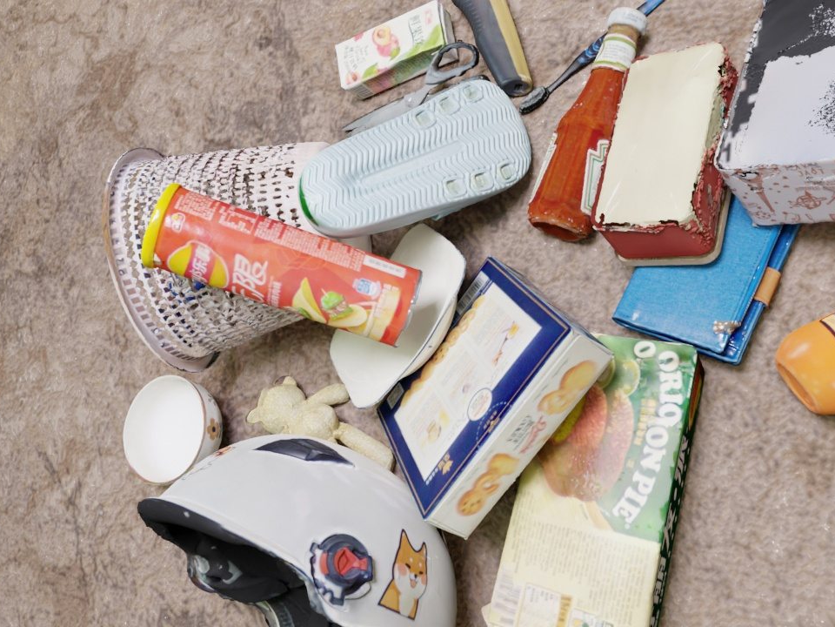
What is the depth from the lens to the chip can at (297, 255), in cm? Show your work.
Edges: (148, 222), (409, 309)
Physical size across the view ≈ 22.4 cm
Size in the image = √((409 - 148)² + (309 - 222)²) = 275 px
Focal length ≈ 800 px
Depth = focal length · physical size / size in the image = 800 · 22.4 / 275 = 65.2 cm
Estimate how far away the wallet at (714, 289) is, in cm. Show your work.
Edges: (733, 196), (669, 341)
Physical size across the view ≈ 12.6 cm
Size in the image = √((733 - 669)² + (341 - 196)²) = 158 px
Depth = focal length · physical size / size in the image = 800 · 12.6 / 158 = 63.8 cm
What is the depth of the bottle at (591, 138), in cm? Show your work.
Edges: (621, 7), (561, 240)
Physical size across the view ≈ 21.2 cm
Size in the image = √((621 - 561)² + (240 - 7)²) = 241 px
Depth = focal length · physical size / size in the image = 800 · 21.2 / 241 = 70.4 cm
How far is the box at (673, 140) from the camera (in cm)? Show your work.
Edges: (670, 51), (656, 265)
Physical size across the view ≈ 17.0 cm
Size in the image = √((670 - 656)² + (265 - 51)²) = 214 px
Depth = focal length · physical size / size in the image = 800 · 17.0 / 214 = 63.6 cm
